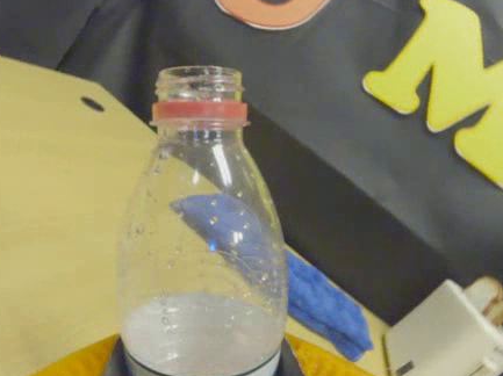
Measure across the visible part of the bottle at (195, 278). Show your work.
Actual size ~ 5.2 cm
Opposite edges: (119, 278), (286, 278)
Size in the image = 286 - 119 = 167 px
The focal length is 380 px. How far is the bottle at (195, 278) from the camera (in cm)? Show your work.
Distance from the camera = focal length * actual size / size in the image = 380 * 5.2 / 167 = 11.8 cm
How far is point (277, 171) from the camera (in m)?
0.745
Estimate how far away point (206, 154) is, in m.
0.112
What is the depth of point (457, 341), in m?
0.364
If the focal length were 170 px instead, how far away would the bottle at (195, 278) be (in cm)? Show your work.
Distance from the camera = focal length * actual size / size in the image = 170 * 5.2 / 167 = 5.3 cm
